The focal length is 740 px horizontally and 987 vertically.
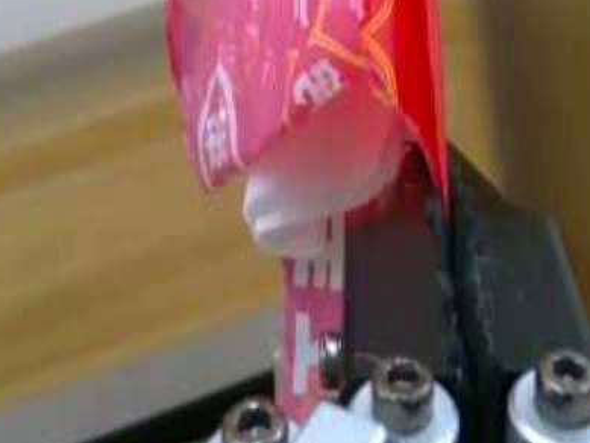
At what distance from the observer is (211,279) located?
324 millimetres

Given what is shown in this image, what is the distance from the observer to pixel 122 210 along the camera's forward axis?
12.38 inches

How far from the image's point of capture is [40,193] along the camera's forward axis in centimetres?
31.0

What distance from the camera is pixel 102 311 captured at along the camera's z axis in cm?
32.2

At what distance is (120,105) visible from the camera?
31.3 centimetres

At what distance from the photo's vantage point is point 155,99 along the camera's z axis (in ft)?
1.020

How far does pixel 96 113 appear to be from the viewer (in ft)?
1.031

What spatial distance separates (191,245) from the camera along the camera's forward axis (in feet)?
1.050

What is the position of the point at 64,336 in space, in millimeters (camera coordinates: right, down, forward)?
(-96, 36, 323)

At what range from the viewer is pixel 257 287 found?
32.6 cm
